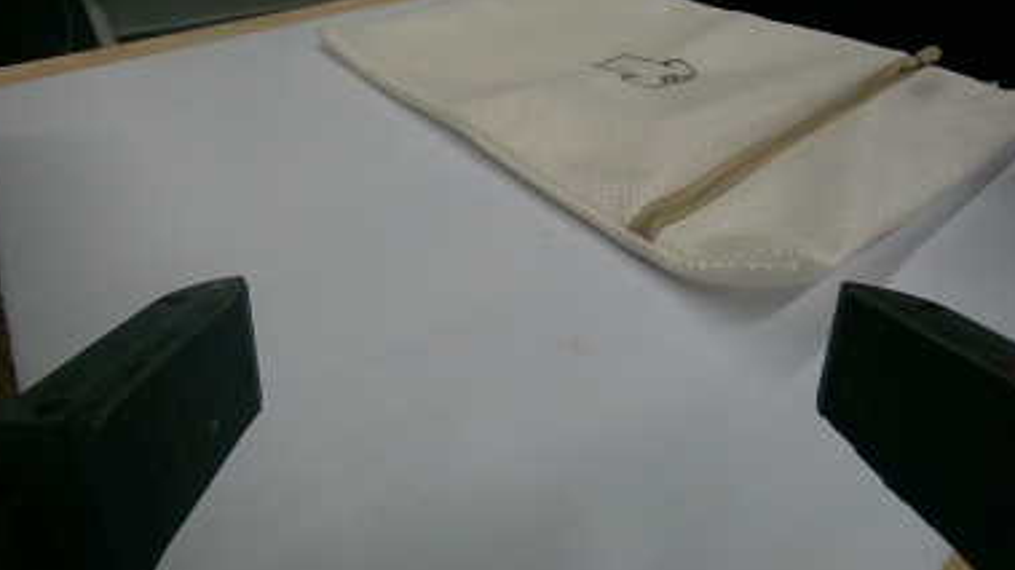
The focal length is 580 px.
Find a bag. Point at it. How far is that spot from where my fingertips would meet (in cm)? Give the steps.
Where the fingertips would meet: at (532, 309), depth ≈ 11.4 cm
Bag: at (692, 97), depth ≈ 36.9 cm
Ahead = object depth − fingertip depth = 36.9 − 11.4 = 25.5 cm
Right of the fingertips ≈ 12.4 cm
Down from the fingertips ≈ -11.8 cm
Distance = √(ahead² + right² + down²) = √(25.5² + 12.4² + (-11.8)²) = 30.7 cm
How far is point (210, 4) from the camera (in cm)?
150.1
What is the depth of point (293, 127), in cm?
34.3
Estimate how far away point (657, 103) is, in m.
0.364
